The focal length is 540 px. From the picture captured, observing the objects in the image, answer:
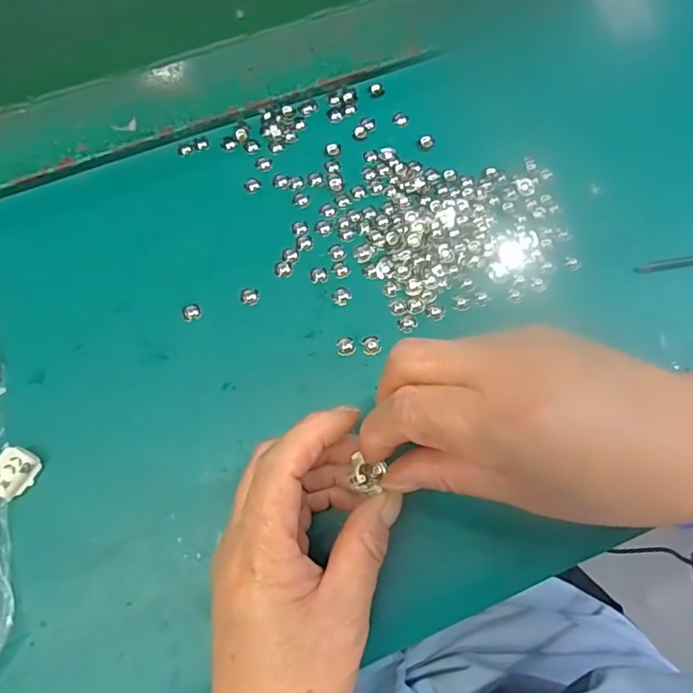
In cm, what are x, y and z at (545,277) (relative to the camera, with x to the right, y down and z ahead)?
(11.2, -3.9, 30.6)

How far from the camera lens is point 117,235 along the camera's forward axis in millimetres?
312

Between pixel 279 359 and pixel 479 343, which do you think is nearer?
pixel 479 343

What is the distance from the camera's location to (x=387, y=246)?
30.9cm

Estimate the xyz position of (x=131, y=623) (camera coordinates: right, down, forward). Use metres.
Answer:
(-0.099, 0.128, 0.249)

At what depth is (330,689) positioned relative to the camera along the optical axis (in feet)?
0.634

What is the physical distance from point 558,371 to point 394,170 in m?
0.189

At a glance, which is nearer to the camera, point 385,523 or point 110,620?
point 385,523

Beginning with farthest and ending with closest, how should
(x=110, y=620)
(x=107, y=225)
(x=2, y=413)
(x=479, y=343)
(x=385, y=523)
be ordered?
(x=107, y=225)
(x=2, y=413)
(x=110, y=620)
(x=385, y=523)
(x=479, y=343)

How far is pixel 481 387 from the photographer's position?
182 millimetres

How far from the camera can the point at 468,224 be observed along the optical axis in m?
0.312

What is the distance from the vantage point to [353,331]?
29.6 centimetres

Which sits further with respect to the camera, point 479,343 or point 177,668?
point 177,668

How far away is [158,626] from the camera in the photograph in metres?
0.249

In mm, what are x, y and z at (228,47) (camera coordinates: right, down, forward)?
(-75, -190, 344)

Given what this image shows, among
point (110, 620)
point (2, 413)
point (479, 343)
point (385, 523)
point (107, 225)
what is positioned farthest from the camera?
point (107, 225)

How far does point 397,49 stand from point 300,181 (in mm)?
111

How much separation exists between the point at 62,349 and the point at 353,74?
23.9 cm

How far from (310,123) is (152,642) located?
296 millimetres

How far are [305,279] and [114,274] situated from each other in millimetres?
107

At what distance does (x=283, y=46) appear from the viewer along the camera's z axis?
0.343 meters

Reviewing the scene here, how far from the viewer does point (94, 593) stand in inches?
9.94
